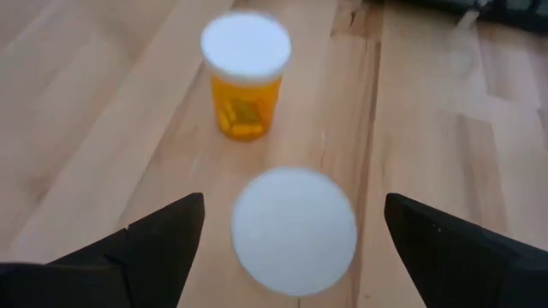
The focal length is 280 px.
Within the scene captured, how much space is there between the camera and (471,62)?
0.244 meters

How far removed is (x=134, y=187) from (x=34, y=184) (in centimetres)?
5.5

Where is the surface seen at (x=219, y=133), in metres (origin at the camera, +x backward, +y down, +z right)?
(-0.186, -0.015, -0.035)

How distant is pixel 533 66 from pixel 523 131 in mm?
83

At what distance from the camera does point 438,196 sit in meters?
0.180

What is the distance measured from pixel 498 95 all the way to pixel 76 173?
1.041 feet

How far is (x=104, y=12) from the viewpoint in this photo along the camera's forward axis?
0.752 feet

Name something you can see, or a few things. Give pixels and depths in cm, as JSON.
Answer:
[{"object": "white cap", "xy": [294, 230], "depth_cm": 9.4}]

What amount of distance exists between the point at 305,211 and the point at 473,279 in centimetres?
4.9

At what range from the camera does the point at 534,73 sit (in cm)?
24.5

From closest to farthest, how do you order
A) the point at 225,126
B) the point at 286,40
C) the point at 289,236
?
the point at 289,236, the point at 286,40, the point at 225,126

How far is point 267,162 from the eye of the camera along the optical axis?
7.07 inches

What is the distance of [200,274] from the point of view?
14.5cm

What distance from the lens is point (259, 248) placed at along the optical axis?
9.0 centimetres

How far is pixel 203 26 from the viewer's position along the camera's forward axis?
232 millimetres

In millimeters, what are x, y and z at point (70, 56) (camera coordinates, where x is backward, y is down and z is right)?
(-204, -74, -149)

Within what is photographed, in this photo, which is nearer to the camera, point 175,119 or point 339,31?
point 175,119

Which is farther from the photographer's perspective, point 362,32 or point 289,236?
point 362,32
